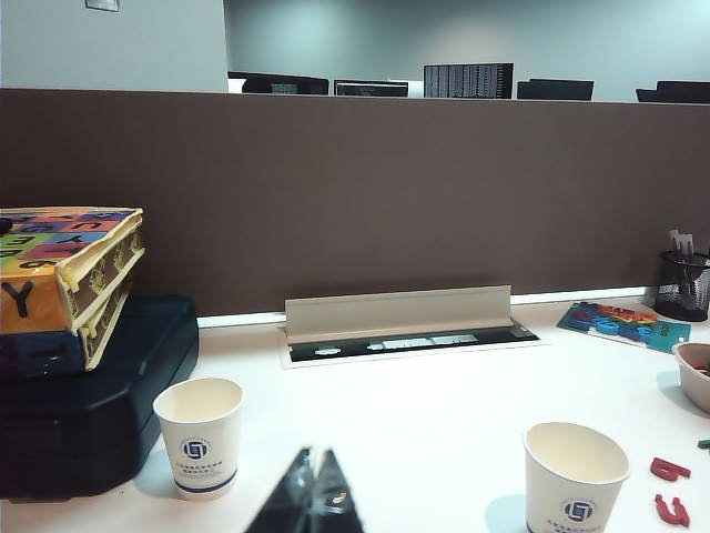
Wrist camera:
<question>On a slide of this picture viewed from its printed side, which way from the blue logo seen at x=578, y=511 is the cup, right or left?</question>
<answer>left</answer>
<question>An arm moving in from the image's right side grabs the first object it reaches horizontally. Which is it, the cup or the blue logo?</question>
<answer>the blue logo</answer>
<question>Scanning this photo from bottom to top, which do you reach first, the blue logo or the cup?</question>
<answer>the blue logo</answer>
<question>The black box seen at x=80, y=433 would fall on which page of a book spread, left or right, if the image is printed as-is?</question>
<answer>left</answer>
